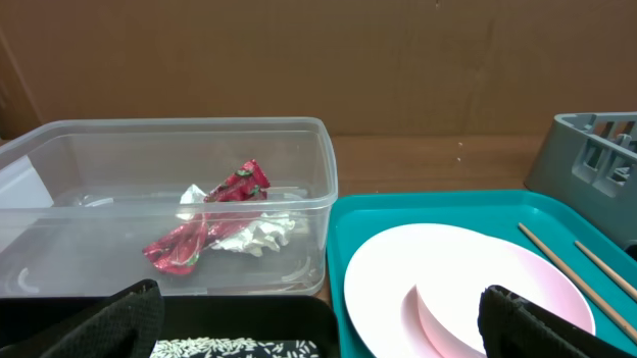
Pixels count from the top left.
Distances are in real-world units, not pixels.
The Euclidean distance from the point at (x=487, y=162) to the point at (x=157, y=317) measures 21.7 in.
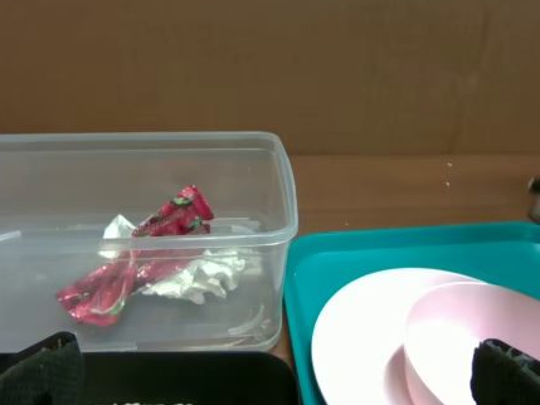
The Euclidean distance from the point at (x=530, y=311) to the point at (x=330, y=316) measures 5.4 in.
